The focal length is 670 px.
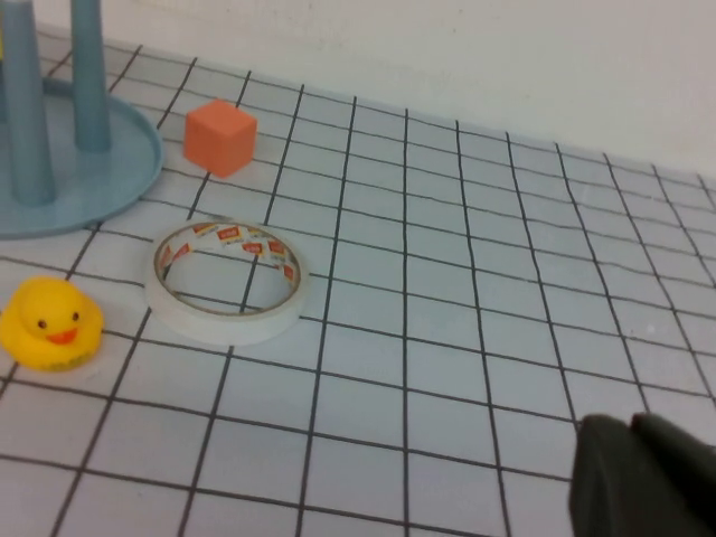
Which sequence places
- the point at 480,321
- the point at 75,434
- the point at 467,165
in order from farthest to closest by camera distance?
the point at 467,165
the point at 480,321
the point at 75,434

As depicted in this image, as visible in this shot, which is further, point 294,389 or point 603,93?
point 603,93

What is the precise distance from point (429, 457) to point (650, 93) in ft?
1.400

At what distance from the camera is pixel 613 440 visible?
3.96 inches

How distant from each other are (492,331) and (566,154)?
271mm

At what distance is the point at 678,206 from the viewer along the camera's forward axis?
0.594 meters

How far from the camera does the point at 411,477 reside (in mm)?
326

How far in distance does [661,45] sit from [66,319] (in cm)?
51.5

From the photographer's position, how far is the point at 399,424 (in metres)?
0.348

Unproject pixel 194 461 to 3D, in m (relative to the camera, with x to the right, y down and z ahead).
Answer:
(-0.070, 0.084, 0.306)

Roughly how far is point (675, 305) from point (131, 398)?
37.0cm

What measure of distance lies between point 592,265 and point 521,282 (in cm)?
7.0

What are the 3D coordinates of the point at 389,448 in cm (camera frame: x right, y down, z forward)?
(2.0, 8.6, 33.6)

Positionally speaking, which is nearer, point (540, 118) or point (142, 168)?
point (142, 168)

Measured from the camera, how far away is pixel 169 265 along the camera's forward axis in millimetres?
398

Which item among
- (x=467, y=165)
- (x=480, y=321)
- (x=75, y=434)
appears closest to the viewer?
(x=75, y=434)

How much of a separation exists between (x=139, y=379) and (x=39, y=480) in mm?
65

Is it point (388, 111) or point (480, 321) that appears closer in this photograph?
point (480, 321)

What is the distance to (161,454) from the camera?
0.305m

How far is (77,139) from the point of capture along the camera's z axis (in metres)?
0.456

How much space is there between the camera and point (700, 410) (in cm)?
40.7

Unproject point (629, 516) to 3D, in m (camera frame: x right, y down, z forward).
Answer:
(0.033, 0.029, 0.081)

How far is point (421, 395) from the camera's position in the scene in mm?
366
